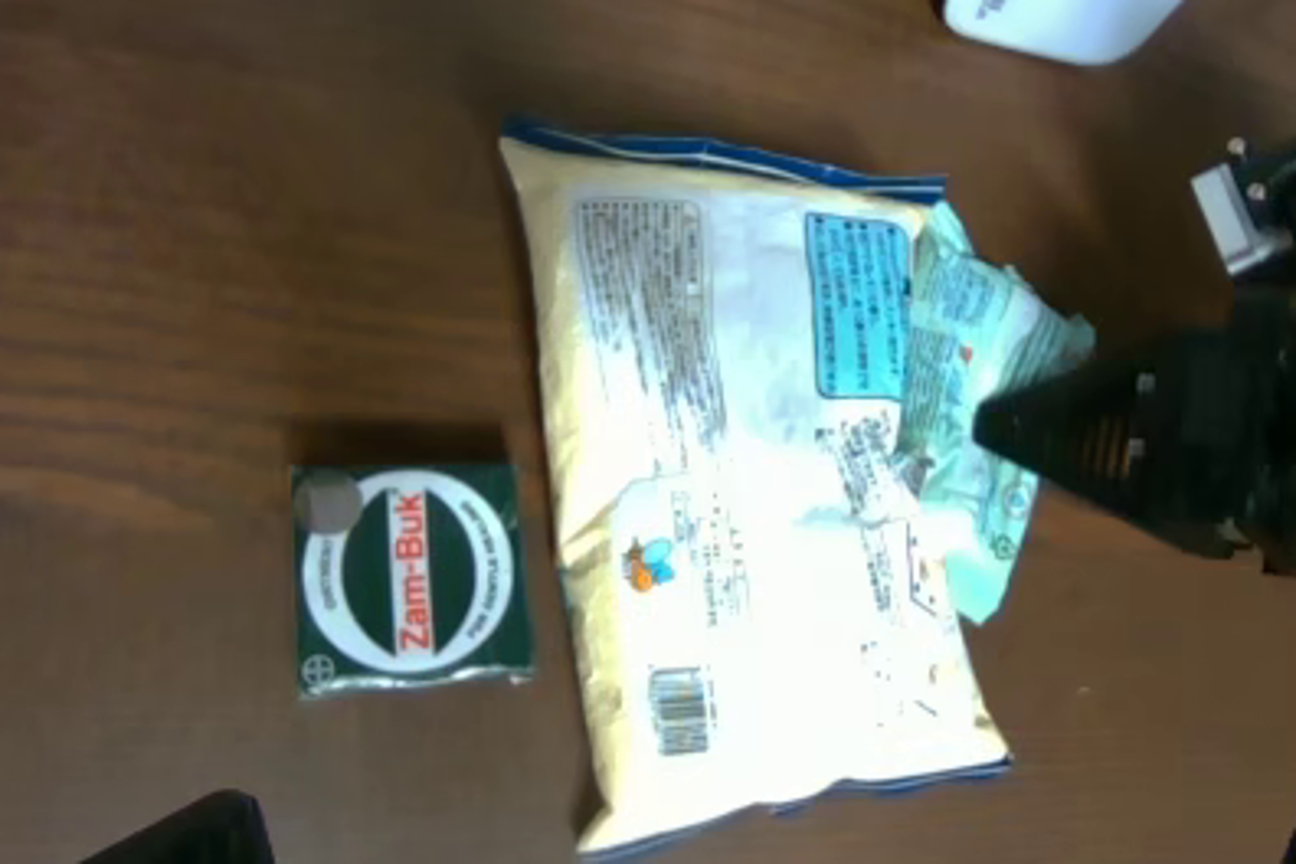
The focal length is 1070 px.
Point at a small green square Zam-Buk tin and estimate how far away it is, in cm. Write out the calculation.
Position in the image: (410, 531)
Endpoints: (299, 582), (521, 574)
Span in pixels = sqrt((521 - 299)^2 + (582 - 574)^2) = 222 px
Physical span ≈ 5.9 cm
Distance from the camera = focal length * physical span / span in pixels = 1070 * 5.9 / 222 = 28.4 cm
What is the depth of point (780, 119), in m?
0.386
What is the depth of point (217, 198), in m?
0.315
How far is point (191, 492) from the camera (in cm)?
30.0
